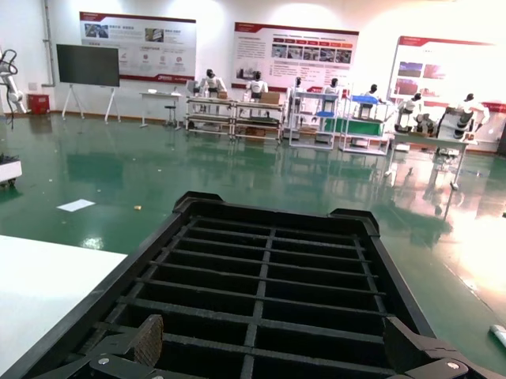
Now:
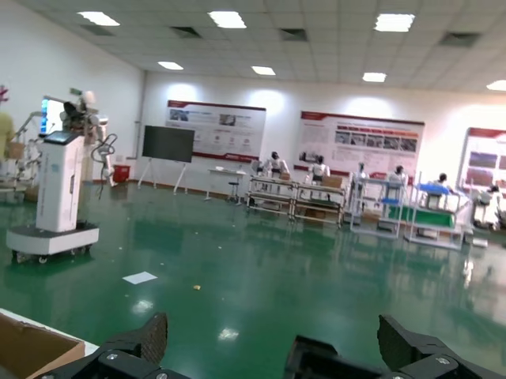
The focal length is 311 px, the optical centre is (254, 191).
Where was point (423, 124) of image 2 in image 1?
[357, 33]
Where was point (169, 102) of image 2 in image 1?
[81, 14]
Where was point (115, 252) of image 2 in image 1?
[45, 184]
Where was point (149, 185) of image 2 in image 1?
[76, 115]
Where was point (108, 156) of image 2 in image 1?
[11, 78]
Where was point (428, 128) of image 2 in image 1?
[362, 38]
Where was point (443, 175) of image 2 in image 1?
[374, 86]
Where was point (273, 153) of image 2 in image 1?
[209, 71]
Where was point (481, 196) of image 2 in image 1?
[406, 104]
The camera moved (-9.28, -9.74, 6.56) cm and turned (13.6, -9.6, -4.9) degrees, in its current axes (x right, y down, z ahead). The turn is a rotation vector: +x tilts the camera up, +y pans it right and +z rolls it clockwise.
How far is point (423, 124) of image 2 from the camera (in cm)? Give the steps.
In image 1: (357, 33)
Lens distortion: small
With the camera's turn undone = (357, 33) rotated by (-13.6, 9.6, 4.9) degrees = (417, 121)
Parallax in x = 417 - 423 = -6 px, too small to triangulate
Depth by eye ≈ 643.5 cm
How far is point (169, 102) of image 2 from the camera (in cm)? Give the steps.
In image 1: (81, 14)
Lens distortion: small
With the camera's turn undone = (81, 14) rotated by (-13.6, 9.6, 4.9) degrees = (167, 100)
Parallax in x = 167 - 169 = -2 px, too small to triangulate
Depth by eye ≈ 766.1 cm
